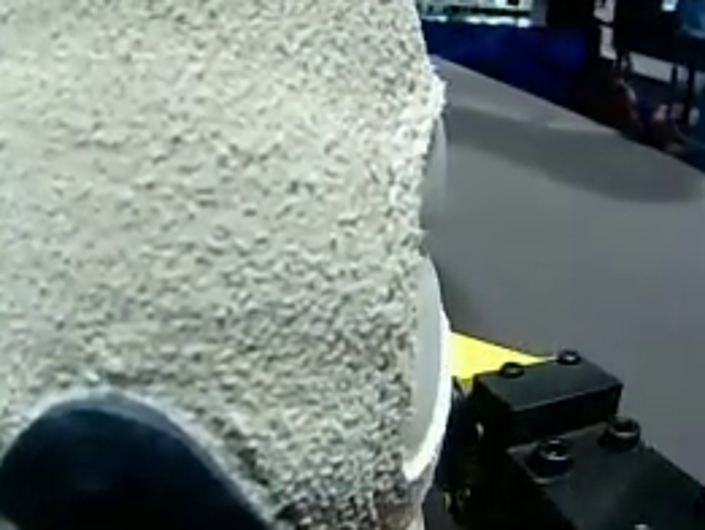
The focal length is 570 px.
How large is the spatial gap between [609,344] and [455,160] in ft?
0.64

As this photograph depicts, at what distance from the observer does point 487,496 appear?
79mm

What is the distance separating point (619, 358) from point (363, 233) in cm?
15.7

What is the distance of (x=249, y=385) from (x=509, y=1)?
3.14 meters

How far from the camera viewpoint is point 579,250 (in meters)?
0.25

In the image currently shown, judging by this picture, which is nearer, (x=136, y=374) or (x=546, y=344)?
(x=136, y=374)

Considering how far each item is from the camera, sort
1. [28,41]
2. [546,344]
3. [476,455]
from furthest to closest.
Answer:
[546,344] > [476,455] > [28,41]

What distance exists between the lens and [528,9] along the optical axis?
2.82 meters

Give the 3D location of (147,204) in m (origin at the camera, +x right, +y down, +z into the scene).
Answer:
(-0.018, -0.005, 0.049)

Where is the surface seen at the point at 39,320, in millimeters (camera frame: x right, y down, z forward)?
(-29, 7, 49)

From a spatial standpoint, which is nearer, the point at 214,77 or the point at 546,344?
the point at 214,77

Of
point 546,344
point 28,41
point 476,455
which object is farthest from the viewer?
point 546,344

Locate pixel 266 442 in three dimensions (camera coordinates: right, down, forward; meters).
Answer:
(-0.007, 0.017, 0.053)

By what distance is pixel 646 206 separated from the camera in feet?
1.00

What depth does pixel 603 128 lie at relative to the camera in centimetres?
47.0

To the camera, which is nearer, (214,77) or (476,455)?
(214,77)

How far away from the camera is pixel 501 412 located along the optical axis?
78mm

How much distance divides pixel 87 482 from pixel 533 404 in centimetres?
5.7

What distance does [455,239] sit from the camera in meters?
0.26

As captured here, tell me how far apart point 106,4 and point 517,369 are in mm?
77

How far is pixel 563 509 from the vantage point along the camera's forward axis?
5.9 cm

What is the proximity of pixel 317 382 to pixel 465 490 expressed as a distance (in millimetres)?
48

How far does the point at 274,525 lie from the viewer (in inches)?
2.09
